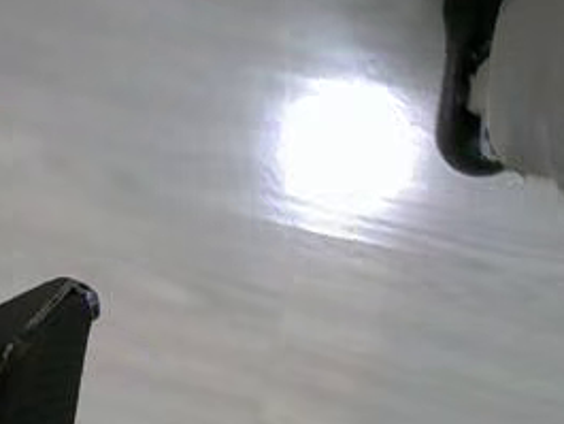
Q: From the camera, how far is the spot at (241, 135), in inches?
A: 24.4 inches
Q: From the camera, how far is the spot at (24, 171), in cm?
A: 64.0 centimeters
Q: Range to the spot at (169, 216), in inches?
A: 25.2 inches
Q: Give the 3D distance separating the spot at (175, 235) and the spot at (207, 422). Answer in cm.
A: 16.0 centimeters
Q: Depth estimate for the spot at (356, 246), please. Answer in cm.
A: 63.8 centimeters
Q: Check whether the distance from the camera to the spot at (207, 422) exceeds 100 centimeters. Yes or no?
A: No
